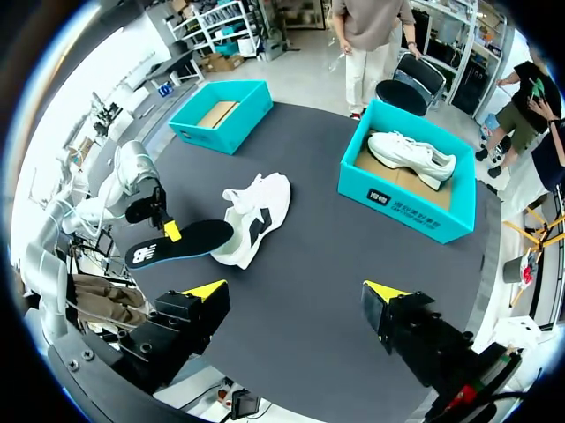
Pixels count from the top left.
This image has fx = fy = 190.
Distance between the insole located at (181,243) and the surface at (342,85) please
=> roughly 2371 millimetres
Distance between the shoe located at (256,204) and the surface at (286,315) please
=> roughly 294 millimetres
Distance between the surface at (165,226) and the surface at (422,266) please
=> roughly 634 millimetres
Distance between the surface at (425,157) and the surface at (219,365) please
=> roughly 861 millimetres
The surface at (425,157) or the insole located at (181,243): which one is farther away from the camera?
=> The surface at (425,157) is further away.
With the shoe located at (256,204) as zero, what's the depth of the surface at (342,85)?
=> Looks like 1365 millimetres.
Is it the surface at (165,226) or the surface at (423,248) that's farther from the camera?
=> My answer is the surface at (423,248).
